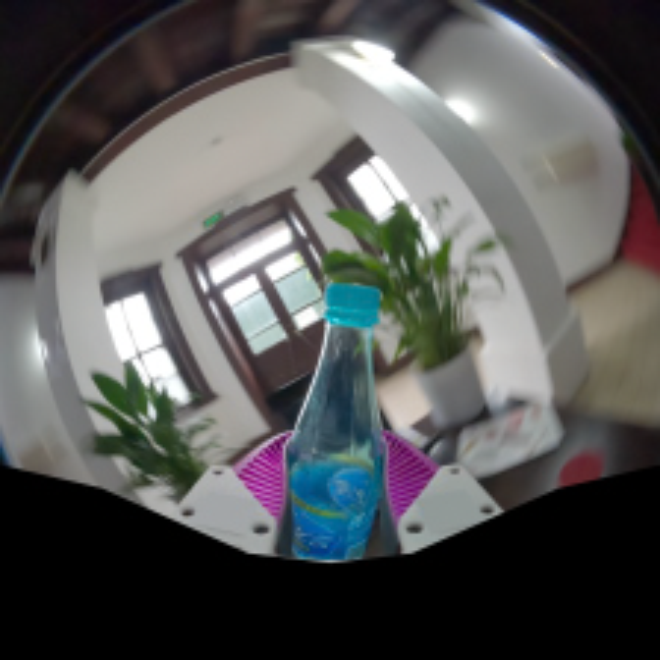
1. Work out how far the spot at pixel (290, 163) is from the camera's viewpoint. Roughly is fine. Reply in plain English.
The depth of the spot at pixel (290, 163) is 366 centimetres.
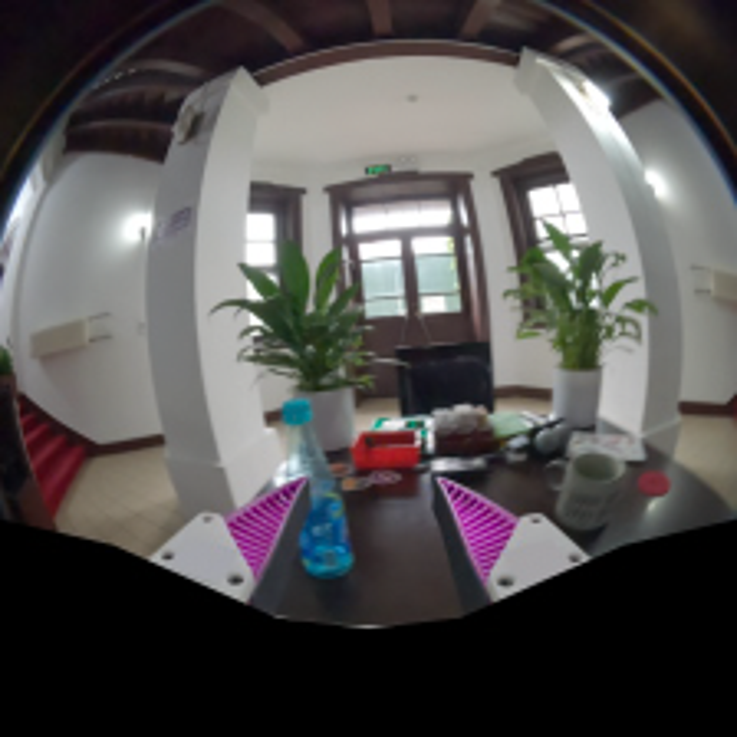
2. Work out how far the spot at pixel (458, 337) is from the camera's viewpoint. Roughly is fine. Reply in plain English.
The depth of the spot at pixel (458, 337) is 466 centimetres.
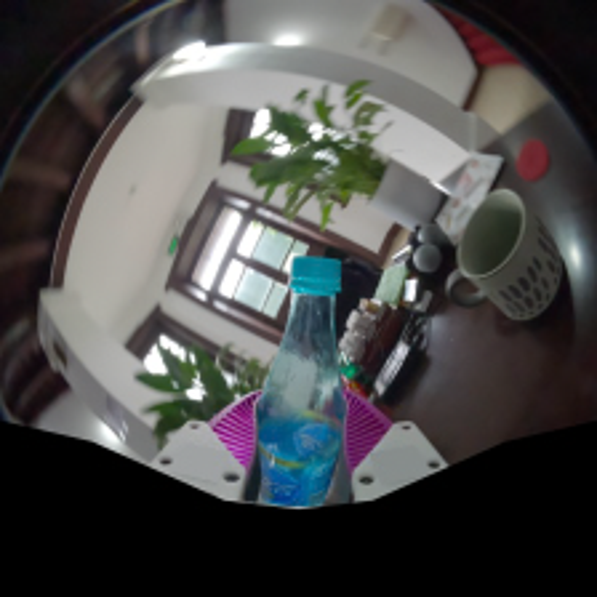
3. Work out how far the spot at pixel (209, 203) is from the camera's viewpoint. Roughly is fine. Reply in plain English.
The depth of the spot at pixel (209, 203) is 400 centimetres.
